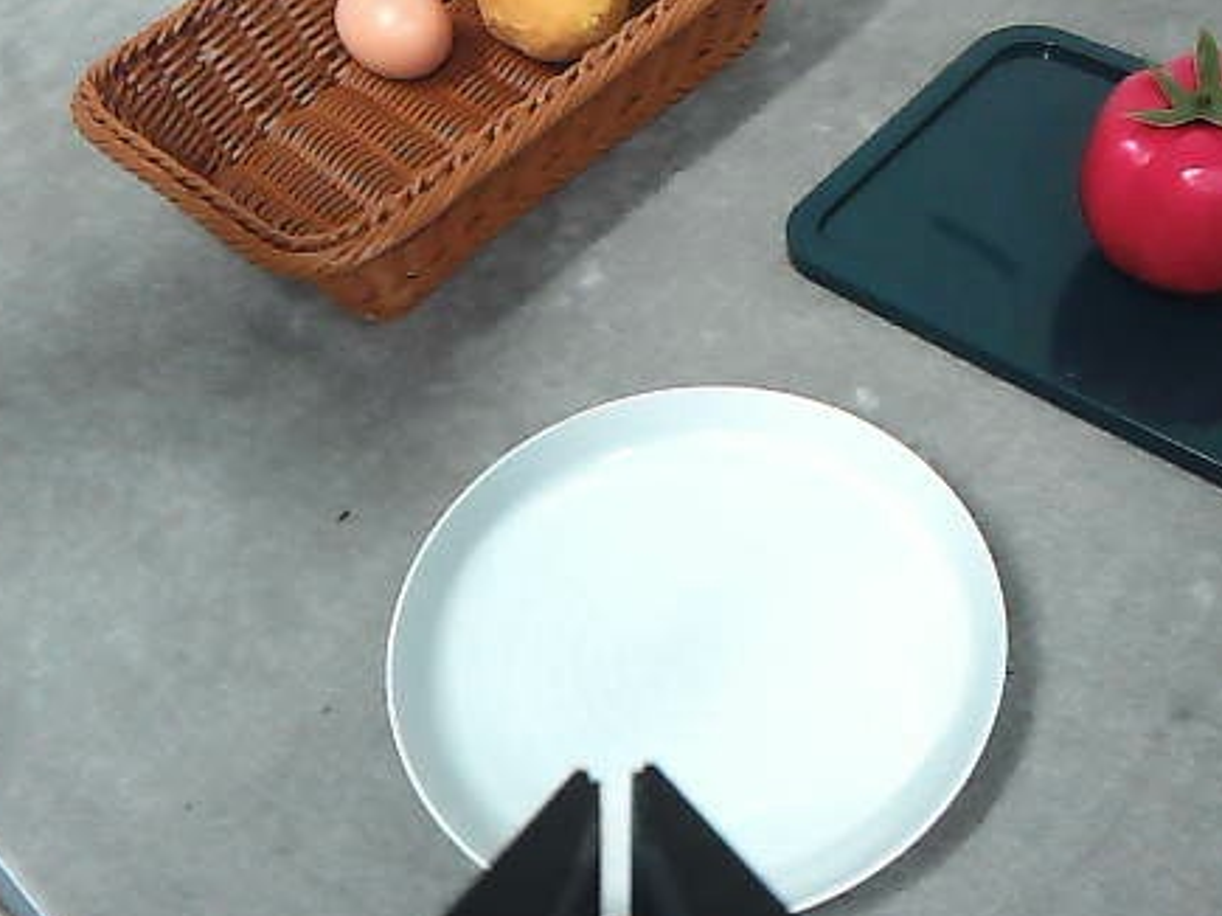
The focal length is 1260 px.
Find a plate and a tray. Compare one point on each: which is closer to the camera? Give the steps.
Plate: pixel (698, 639), depth ≈ 39.4 cm
Tray: pixel (981, 229), depth ≈ 47.3 cm
Compare the depths: 39.4 < 47.3
Closer: plate
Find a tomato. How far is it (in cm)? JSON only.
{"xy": [1214, 167], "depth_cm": 38.9}
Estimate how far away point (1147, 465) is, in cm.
40.6
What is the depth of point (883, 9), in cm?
56.5
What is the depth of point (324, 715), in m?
0.406
